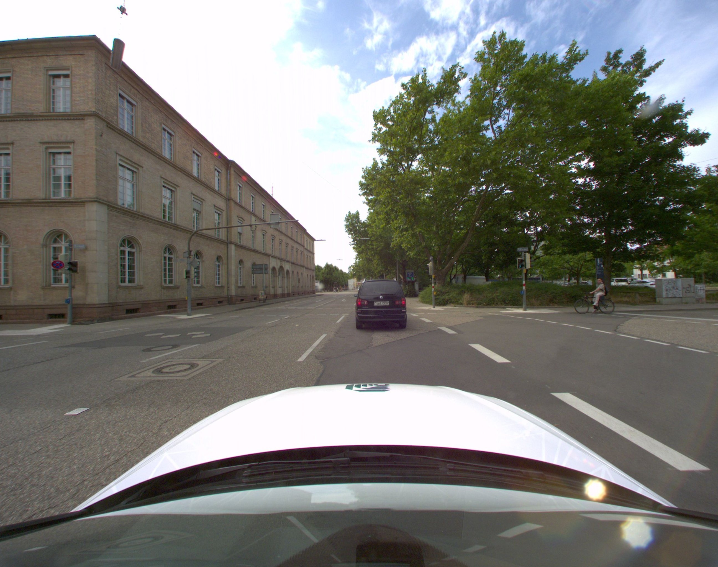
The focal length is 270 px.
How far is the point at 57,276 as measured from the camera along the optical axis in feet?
43.8

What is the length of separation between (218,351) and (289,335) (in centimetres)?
228

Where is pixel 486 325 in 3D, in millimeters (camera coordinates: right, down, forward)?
(4345, 1523, 9540)

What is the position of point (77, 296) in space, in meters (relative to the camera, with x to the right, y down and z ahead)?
(-13.98, 0.73, 13.12)

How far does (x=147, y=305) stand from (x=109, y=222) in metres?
4.96

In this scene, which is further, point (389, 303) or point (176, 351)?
point (389, 303)

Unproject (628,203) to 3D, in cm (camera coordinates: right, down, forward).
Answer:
(1683, -493, 1711)

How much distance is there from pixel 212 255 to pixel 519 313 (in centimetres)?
2318

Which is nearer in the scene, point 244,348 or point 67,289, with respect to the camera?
point 244,348

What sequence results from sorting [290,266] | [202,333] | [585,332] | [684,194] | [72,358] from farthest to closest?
[290,266], [684,194], [202,333], [585,332], [72,358]

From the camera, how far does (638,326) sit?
841 cm

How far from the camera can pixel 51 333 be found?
10.7 metres

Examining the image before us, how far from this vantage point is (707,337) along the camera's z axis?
674 centimetres

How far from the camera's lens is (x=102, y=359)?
5930mm

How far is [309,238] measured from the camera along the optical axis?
62518 mm

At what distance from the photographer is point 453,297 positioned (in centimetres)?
1908

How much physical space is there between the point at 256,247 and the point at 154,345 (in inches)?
1020

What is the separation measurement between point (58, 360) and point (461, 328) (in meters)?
10.3

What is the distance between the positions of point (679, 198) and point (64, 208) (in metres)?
32.7

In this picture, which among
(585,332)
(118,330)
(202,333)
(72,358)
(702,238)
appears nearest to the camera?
(72,358)

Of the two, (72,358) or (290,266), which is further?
(290,266)

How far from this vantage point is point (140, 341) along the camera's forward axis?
26.6 ft

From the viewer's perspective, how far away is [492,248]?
2357 centimetres
